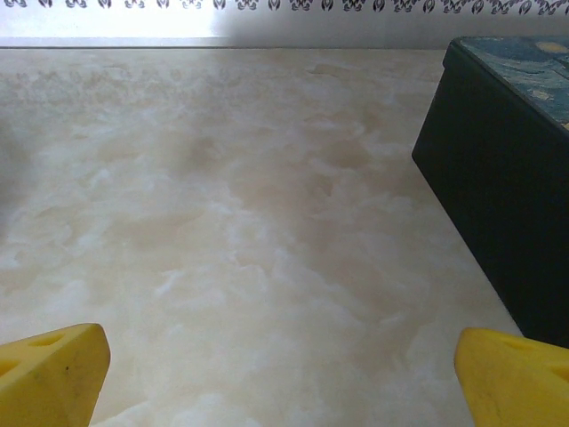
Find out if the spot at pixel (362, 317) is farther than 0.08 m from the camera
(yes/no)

Yes.

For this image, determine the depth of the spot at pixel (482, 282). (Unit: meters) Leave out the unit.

0.194

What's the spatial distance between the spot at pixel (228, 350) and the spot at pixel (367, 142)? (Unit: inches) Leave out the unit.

7.7

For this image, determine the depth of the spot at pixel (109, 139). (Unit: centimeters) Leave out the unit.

27.2

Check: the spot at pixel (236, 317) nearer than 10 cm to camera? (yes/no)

No.

